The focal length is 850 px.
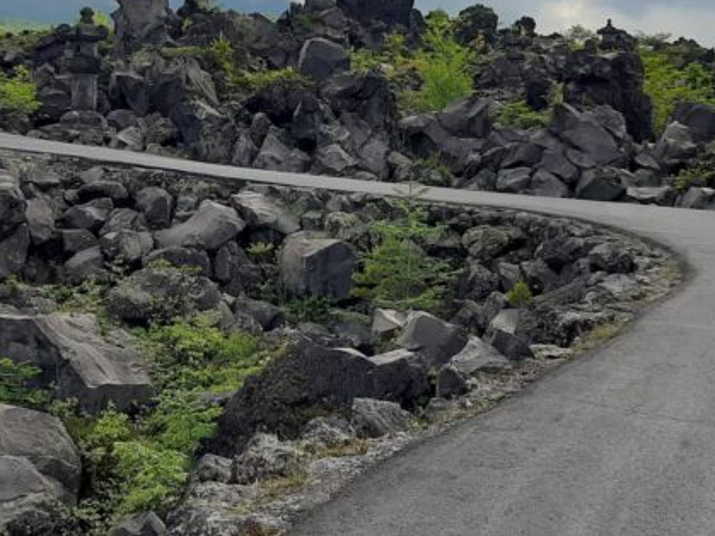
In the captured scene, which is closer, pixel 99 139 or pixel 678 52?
pixel 99 139

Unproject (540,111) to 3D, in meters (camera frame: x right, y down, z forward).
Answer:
(7.44, -6.47, 35.94)

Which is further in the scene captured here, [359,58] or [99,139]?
[359,58]

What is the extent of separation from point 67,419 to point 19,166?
13.3m

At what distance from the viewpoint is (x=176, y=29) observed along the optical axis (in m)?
51.3

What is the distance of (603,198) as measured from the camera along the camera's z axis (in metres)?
23.8

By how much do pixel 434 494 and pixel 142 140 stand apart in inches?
1019

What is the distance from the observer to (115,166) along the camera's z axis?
21892 millimetres

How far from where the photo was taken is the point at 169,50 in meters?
40.7

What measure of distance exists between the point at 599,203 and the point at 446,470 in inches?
644

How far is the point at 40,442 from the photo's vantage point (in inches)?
332

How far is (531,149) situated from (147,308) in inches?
648

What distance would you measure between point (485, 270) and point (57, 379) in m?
8.60

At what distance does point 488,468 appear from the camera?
20.9ft

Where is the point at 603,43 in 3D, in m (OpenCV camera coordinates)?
(15.15, -14.03, 54.52)

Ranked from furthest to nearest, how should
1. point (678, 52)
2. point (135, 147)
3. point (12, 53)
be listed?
point (678, 52), point (12, 53), point (135, 147)

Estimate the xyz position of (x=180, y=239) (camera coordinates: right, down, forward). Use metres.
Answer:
(-3.81, -0.61, 18.00)

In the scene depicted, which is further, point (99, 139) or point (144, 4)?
point (144, 4)

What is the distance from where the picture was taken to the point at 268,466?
6.65 meters

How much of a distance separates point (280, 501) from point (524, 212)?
1370 centimetres

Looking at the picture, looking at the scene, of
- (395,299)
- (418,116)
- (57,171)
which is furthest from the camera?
(418,116)

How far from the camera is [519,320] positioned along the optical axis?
11.8 m

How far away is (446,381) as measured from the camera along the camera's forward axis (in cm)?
826
